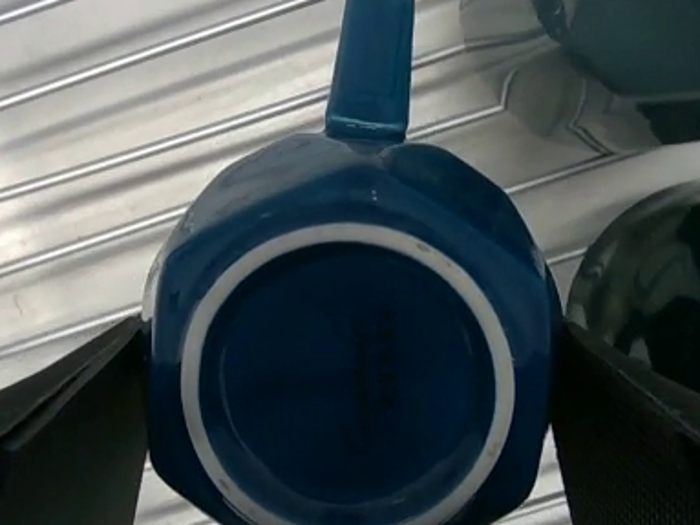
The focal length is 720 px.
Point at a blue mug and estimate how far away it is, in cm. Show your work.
Pixel: (353, 302)
Endpoints: (150, 390), (514, 209)
Span in pixels = √((514 − 150)² + (390 − 209)²) = 407 px
Actual span ≈ 6.3 cm
Distance = focal length × actual span ÷ span in pixels = 720 × 6.3 ÷ 407 = 11.1 cm
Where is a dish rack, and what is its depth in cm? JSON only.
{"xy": [44, 0], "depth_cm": 25.5}
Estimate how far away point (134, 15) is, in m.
0.254
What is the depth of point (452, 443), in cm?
10.8
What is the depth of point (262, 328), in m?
0.107
